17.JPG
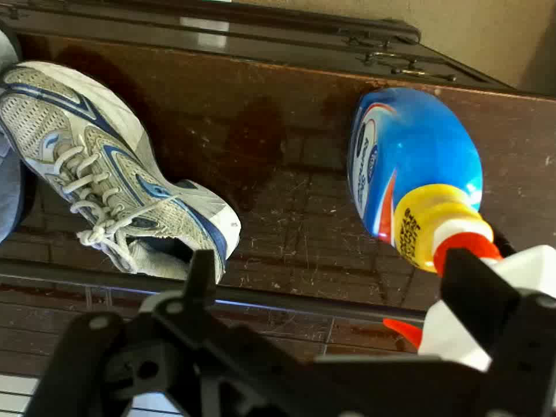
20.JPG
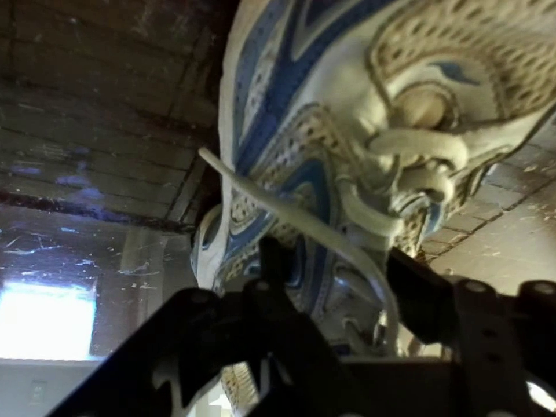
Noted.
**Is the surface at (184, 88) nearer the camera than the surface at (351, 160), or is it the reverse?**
The surface at (351, 160) is in front.

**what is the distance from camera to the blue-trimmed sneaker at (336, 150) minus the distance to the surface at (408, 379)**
3.9 centimetres, approximately.

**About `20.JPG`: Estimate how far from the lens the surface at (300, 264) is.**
The camera is 15.2 centimetres from the surface at (300, 264).

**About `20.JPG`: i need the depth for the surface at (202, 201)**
I'd say 22.5 centimetres.

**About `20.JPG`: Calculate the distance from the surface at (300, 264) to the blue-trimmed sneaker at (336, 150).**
I'd say 4.5 centimetres.

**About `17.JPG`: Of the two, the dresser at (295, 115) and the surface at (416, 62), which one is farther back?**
The surface at (416, 62) lies farther out.

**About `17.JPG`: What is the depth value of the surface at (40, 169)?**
I'd say 37.0 centimetres.

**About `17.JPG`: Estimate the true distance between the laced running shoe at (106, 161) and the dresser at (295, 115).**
Just about 18.3 centimetres.

